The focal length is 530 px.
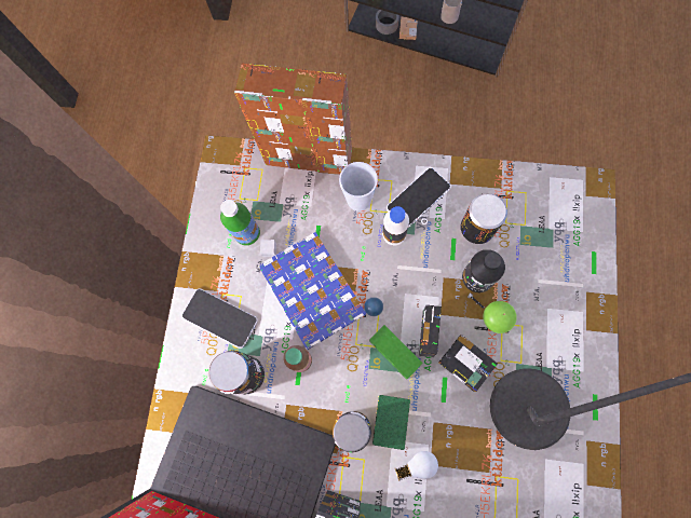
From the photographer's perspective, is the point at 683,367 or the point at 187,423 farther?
the point at 683,367

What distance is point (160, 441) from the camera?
104.4 centimetres

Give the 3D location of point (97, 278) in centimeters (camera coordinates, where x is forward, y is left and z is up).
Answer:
(141.9, 66.8, -5.4)

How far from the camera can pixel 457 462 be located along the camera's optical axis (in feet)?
3.313

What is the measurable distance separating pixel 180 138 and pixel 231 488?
1.509 metres

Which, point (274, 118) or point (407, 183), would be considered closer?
point (274, 118)

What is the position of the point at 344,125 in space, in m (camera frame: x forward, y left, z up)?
(0.988, 0.001, 0.250)

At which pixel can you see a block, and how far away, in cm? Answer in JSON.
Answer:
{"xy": [395, 352], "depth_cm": 103.4}

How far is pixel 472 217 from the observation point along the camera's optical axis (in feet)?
3.361

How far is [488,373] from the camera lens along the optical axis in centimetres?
102.5

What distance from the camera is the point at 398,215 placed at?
1.012m

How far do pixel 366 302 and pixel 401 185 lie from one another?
0.282m

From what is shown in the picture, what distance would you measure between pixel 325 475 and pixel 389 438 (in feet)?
0.465

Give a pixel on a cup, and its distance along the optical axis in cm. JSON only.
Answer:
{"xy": [358, 185], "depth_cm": 114.7}

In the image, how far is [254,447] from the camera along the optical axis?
1022mm

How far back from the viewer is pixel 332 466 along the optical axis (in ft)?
3.339

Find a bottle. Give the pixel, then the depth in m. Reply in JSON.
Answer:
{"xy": [483, 271], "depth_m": 0.992}

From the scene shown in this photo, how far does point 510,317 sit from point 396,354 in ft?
0.758

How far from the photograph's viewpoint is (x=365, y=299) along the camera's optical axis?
110.1 centimetres

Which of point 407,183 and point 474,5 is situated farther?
point 474,5
